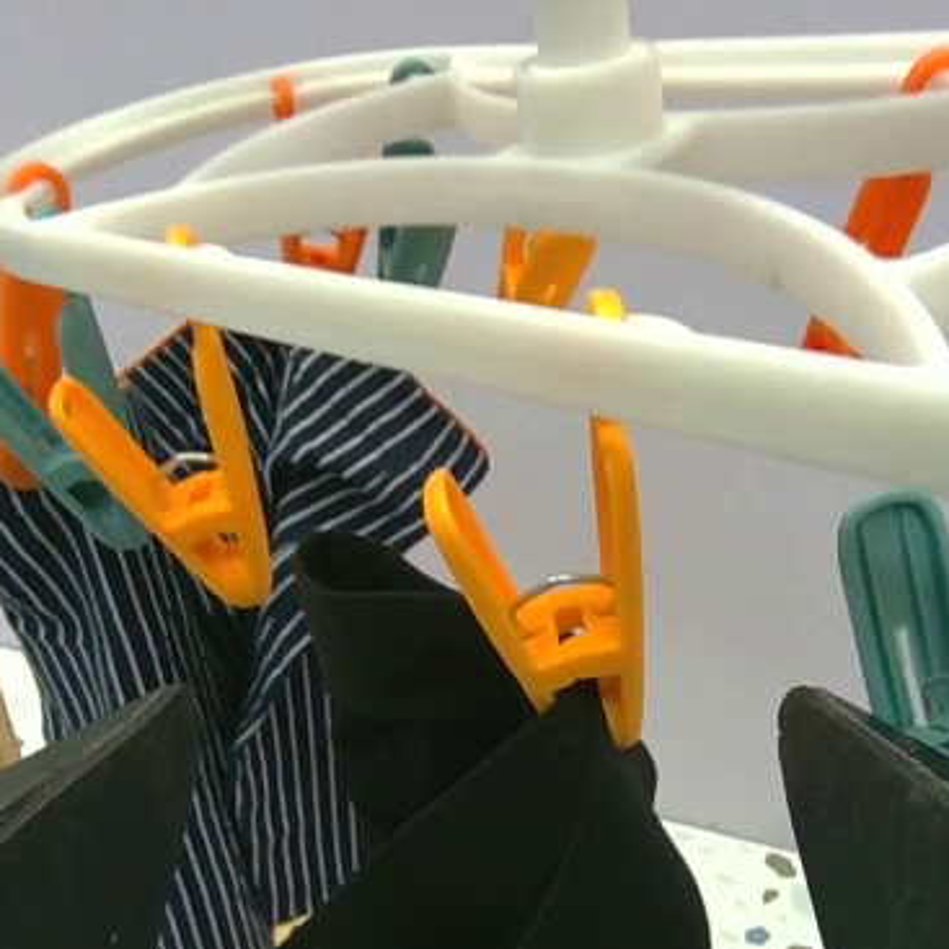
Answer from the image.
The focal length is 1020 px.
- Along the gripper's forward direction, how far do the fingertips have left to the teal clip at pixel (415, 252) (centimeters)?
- 15.0 centimeters ahead.
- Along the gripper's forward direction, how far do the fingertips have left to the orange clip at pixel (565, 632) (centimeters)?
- 1.2 centimeters ahead.
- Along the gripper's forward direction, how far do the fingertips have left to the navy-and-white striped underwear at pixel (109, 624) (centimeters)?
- 9.2 centimeters ahead.
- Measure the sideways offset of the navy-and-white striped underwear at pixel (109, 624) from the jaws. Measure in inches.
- My estimate is 4.2 inches to the left.
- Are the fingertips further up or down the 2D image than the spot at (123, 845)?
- The fingertips are further up in the 2D image.
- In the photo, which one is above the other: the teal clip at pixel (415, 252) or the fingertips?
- In the photo, the teal clip at pixel (415, 252) is above the fingertips.
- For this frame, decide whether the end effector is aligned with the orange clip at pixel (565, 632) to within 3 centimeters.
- Yes.
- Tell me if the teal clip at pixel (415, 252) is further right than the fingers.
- No.
